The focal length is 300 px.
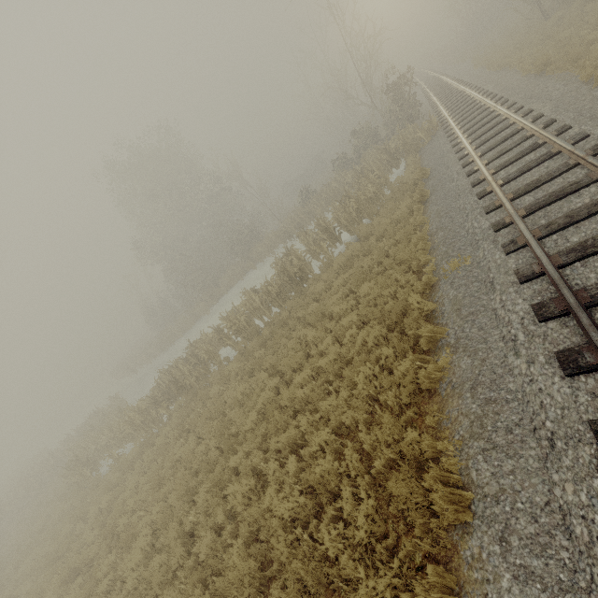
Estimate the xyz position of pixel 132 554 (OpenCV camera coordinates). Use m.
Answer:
(-4.72, 7.23, 8.46)

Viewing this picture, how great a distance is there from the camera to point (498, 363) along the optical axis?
15.7 feet

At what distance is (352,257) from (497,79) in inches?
535

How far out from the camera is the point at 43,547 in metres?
14.9

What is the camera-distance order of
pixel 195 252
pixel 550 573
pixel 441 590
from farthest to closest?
1. pixel 195 252
2. pixel 441 590
3. pixel 550 573

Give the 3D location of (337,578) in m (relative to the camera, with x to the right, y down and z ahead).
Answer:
(0.60, 4.36, 4.66)

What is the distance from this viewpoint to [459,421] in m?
4.66

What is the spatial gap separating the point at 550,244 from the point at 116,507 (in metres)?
14.9

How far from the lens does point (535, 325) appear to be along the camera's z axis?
4.64 meters

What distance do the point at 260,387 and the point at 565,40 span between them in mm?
19678

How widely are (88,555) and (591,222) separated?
665 inches

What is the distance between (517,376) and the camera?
443 cm

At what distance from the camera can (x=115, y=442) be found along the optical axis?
1791cm

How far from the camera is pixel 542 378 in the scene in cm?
406

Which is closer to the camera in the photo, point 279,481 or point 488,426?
point 488,426

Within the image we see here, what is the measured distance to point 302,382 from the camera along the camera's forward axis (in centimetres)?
857

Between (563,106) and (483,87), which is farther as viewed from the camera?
(483,87)

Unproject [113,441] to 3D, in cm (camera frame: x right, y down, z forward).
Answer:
(-1107, 850, 1784)

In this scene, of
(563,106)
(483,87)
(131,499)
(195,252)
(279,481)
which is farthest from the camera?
(195,252)

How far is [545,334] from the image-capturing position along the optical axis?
14.6 ft
